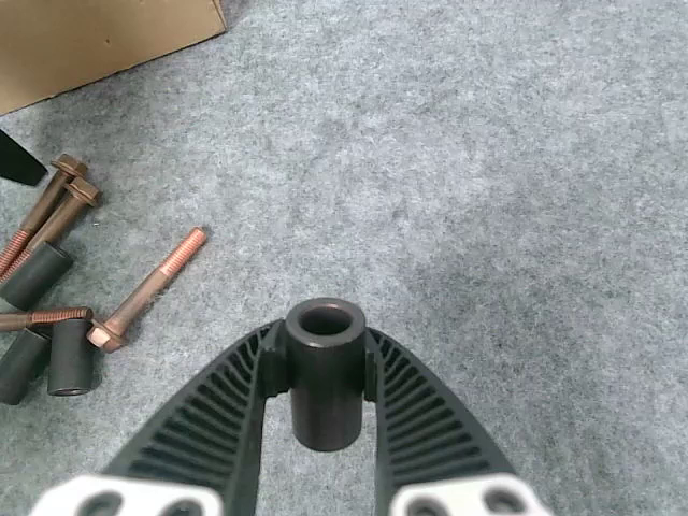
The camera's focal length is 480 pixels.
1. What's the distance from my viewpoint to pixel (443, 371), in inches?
Its depth is about 8.8 inches.
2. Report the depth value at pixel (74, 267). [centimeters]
The depth is 26.1 centimeters.
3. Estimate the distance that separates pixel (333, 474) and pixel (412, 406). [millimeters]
Looks like 131 millimeters.
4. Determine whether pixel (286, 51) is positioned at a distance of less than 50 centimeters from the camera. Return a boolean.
True
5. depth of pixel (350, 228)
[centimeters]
Estimated at 25.3 centimeters.
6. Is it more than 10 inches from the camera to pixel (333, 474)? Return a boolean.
False
